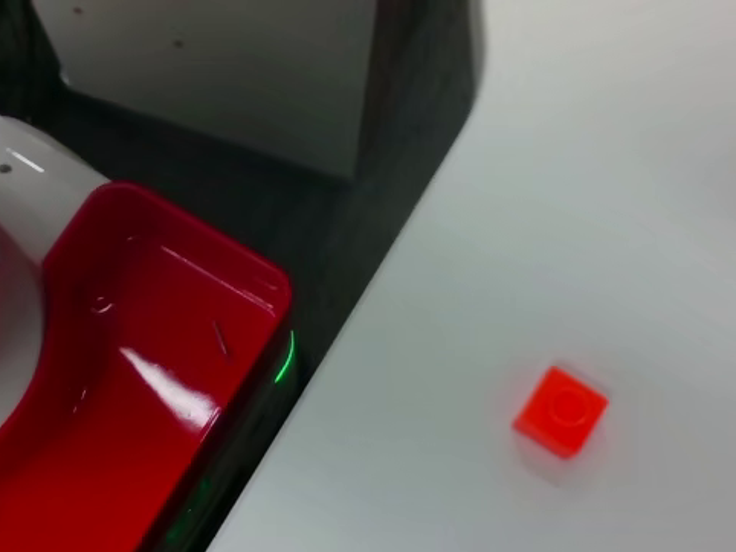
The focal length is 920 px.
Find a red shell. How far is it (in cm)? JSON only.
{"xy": [80, 459], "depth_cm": 73.5}
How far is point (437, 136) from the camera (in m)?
0.968
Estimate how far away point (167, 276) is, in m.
0.758
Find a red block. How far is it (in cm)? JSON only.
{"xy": [562, 414], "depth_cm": 21.2}
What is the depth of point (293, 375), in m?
0.785
